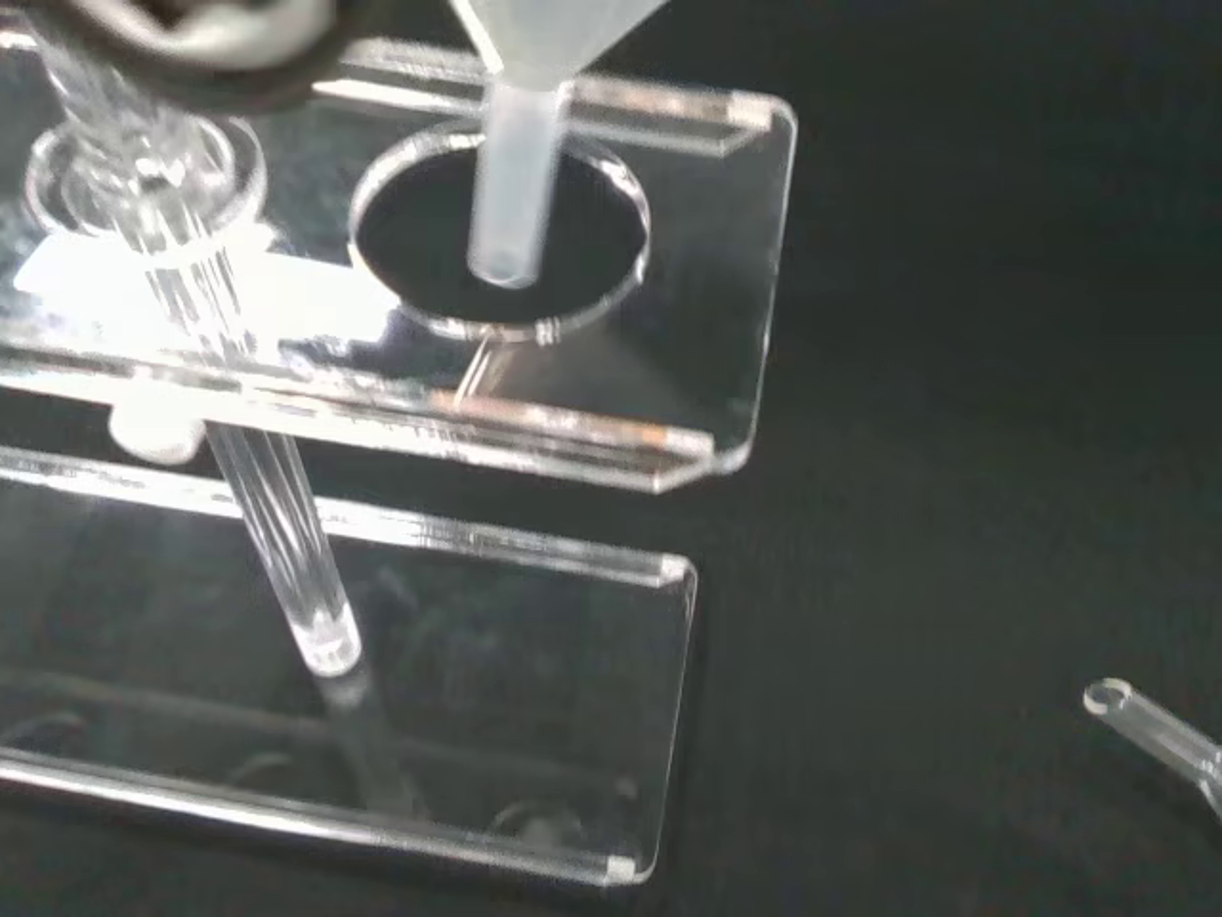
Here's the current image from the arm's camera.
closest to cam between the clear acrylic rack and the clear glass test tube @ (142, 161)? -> the clear glass test tube
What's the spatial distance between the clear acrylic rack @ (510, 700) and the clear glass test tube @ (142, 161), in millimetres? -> 196 mm
